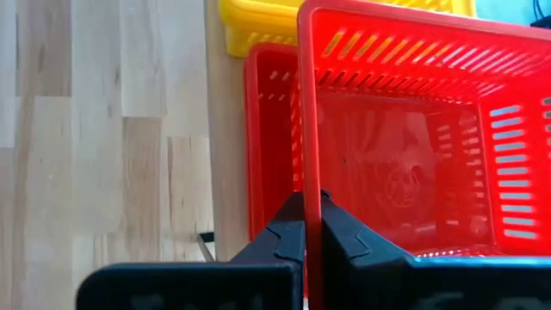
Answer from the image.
how far away is the spot at pixel x=97, y=211 from the camera in this shot
27.6 cm
distance camera the spot at pixel x=164, y=195
30.1 cm
please estimate depth for the spot at pixel x=173, y=93
31.7 cm
Range to the spot at pixel x=200, y=114?
32.6 cm
how far apart the spot at pixel x=163, y=84 and the spot at pixel x=161, y=66
2.1 cm
Guess how far the spot at pixel x=163, y=84 is from the lens.
31.4 cm
What's the camera's distance to the spot at pixel x=96, y=73?
29.0 cm
Say the depth of the spot at pixel x=161, y=66.
31.6 cm
